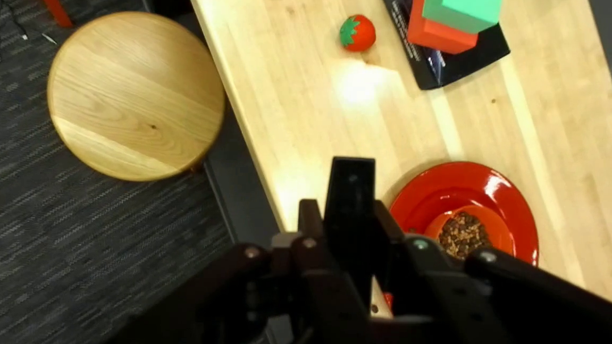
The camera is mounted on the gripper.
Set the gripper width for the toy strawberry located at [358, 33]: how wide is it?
Just about 46 mm.
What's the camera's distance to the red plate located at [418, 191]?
Looks like 532 mm.
